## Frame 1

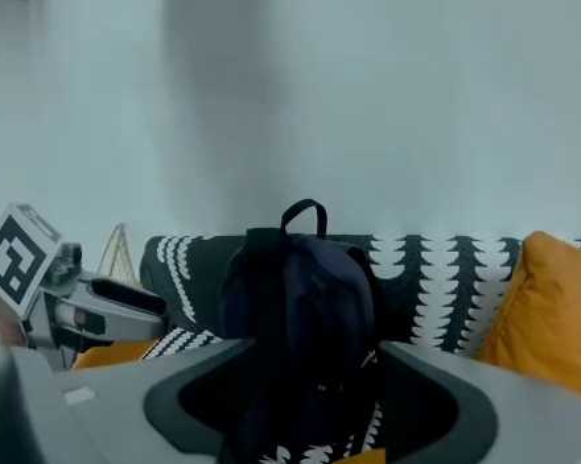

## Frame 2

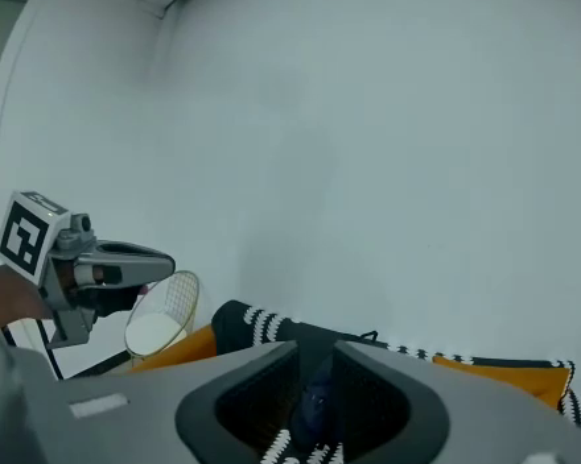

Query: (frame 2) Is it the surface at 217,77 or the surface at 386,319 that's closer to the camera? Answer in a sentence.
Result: Checking the surface at 217,77 against the surface at 386,319, the one with less depth is the surface at 386,319.
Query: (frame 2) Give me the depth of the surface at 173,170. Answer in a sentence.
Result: The surface at 173,170 appears at a camera distance of 1030 mm.
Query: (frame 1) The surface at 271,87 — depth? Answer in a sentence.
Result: Measured from the camera, the surface at 271,87 is 218 mm away.
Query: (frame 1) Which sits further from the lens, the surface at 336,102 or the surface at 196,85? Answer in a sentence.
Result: Given the surface at 196,85 and the surface at 336,102, the farther one from the lens is the surface at 196,85.
